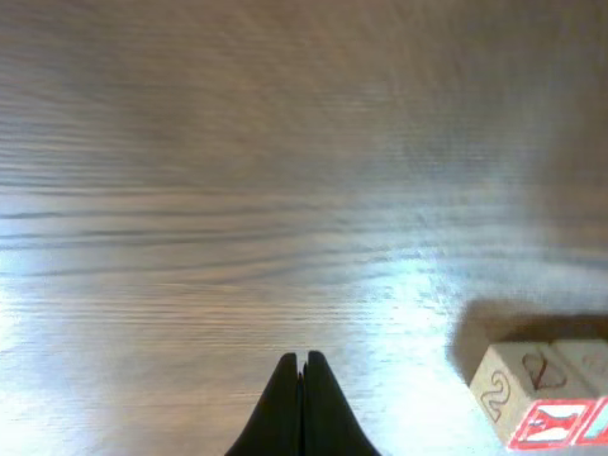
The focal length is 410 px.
Q: Where along the depth axis is the spot at x=607, y=93, counting from the camera?
a: 0.068 metres b: 0.130 metres
A: b
Q: What depth would a depth sensor at the camera report for the spot at x=446, y=51?
a: 0.117 metres b: 0.211 metres
A: a
Q: I want to know how far the spot at x=71, y=145 is from the camera.
a: 0.115 metres b: 0.060 metres c: 0.031 metres
A: a
Q: From the camera, how far is the spot at x=161, y=98?
a: 0.113 metres b: 0.043 metres c: 0.070 metres d: 0.026 metres
A: a
